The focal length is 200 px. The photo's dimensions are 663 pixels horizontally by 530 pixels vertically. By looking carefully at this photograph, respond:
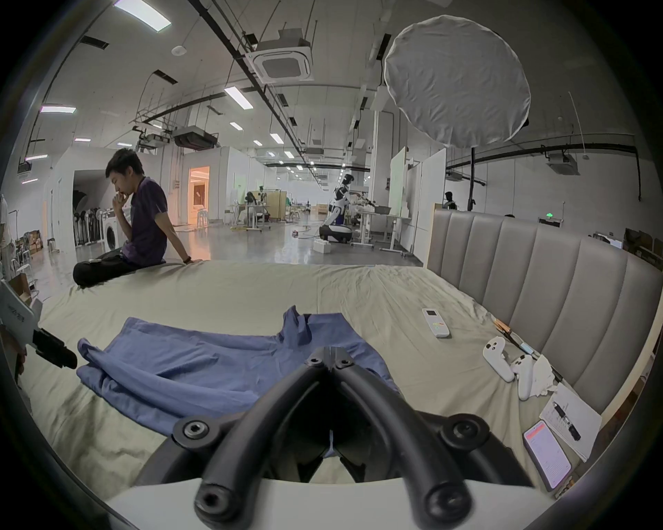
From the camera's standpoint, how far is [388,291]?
0.73 meters

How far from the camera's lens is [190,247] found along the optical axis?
3299mm

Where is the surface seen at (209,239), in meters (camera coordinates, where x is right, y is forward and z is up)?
(-2.892, 4.069, 0.624)

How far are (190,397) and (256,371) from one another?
0.461ft

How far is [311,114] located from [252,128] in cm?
210.0

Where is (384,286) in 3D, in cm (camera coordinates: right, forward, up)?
(21.4, 77.2, -8.7)

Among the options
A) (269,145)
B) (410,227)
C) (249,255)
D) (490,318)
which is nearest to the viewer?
(490,318)

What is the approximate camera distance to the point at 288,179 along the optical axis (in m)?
6.18

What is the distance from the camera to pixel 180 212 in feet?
17.98

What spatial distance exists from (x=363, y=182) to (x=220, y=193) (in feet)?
15.61

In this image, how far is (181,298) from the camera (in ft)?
1.75

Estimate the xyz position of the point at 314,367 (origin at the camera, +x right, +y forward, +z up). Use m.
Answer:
(-0.008, 0.086, -0.049)

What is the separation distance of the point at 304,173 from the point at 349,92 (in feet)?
9.94

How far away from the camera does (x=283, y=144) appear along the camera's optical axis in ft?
19.45

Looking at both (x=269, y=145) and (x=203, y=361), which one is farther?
(x=269, y=145)

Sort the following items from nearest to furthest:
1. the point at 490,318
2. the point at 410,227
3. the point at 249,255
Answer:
the point at 490,318 → the point at 249,255 → the point at 410,227

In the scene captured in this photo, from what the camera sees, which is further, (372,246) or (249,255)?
(372,246)

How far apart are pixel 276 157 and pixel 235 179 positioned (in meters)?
1.64

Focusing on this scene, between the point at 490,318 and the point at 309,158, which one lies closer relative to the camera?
the point at 490,318

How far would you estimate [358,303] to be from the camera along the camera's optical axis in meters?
0.63

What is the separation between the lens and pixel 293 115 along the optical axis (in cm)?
509.2

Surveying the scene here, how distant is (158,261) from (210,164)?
6.43 m

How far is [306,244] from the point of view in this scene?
392.4cm
